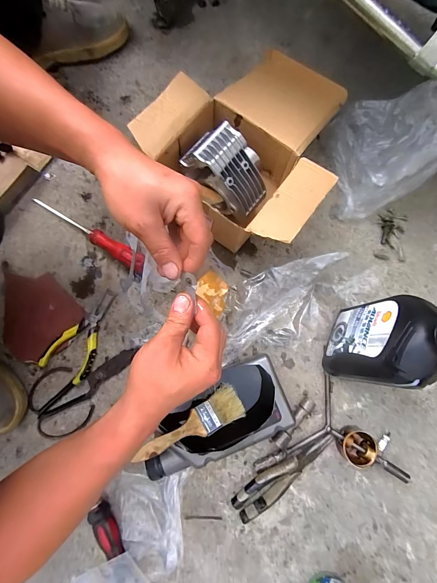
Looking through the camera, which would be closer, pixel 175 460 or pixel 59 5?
pixel 175 460

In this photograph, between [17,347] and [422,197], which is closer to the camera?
[17,347]

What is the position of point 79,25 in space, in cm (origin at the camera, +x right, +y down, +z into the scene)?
(-26.5, -50.5, 56.6)

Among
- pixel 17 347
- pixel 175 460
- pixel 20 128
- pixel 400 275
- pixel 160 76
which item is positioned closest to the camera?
pixel 20 128

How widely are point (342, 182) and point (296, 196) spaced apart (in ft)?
0.53

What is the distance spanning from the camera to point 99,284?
527mm

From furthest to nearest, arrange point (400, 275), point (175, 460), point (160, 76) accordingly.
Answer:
point (160, 76) > point (400, 275) > point (175, 460)

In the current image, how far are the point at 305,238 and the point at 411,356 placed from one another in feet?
0.92

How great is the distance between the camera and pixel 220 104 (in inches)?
18.45

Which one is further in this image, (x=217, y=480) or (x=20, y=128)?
(x=217, y=480)

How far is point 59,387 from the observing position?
494mm

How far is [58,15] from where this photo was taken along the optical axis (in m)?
0.55

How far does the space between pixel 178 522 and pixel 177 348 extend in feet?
1.04

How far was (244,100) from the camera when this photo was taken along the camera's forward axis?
0.49 meters

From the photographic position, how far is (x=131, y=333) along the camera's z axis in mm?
511

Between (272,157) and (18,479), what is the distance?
54.3 cm

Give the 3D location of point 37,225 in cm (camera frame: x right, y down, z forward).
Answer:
(-33.1, -12.1, 54.6)

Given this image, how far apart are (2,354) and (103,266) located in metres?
0.22

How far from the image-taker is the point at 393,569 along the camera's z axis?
0.46 metres

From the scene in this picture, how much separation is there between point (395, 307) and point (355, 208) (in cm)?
23.4

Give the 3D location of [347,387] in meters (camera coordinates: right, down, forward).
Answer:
(0.218, 0.162, 0.501)

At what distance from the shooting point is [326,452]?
48.5 cm

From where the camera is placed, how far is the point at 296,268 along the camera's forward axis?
19.85 inches
